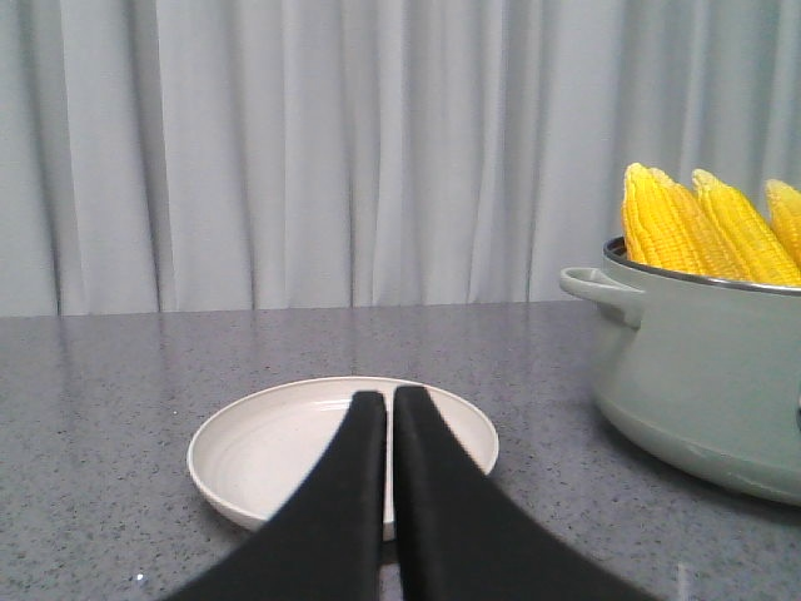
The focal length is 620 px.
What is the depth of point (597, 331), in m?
0.45
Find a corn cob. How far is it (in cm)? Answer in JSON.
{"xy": [732, 213], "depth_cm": 49.3}
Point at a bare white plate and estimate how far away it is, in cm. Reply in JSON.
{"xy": [254, 451], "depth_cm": 41.5}
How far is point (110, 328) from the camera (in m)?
0.73
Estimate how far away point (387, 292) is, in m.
0.82
